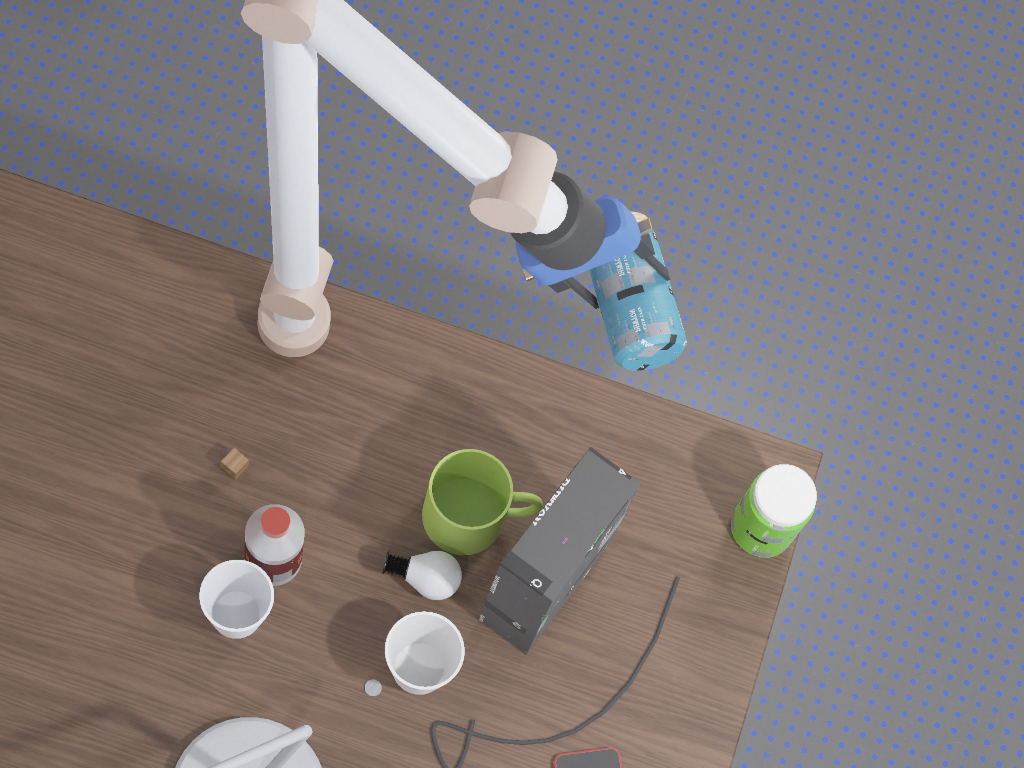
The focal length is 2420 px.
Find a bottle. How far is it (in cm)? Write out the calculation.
Location: (275, 542)
Edge pixels: (245, 542), (302, 547)
Apparent span = sqrt((302 - 245)**2 + (547 - 542)**2) = 57 px
Real span ~ 5.9 cm
Distance from the camera = focal length * real span / apparent span = 2420 * 5.9 / 57 = 250.5 cm
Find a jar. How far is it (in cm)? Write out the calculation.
Location: (773, 510)
Edge pixels: (747, 491), (800, 530)
Apparent span = sqrt((800 - 747)**2 + (530 - 491)**2) = 66 px
Real span ~ 7.0 cm
Distance from the camera = focal length * real span / apparent span = 2420 * 7.0 / 66 = 256.7 cm
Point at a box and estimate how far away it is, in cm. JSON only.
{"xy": [558, 550], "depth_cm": 240.4}
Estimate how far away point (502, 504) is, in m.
2.625
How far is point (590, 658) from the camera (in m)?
2.602
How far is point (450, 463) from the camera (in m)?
2.586
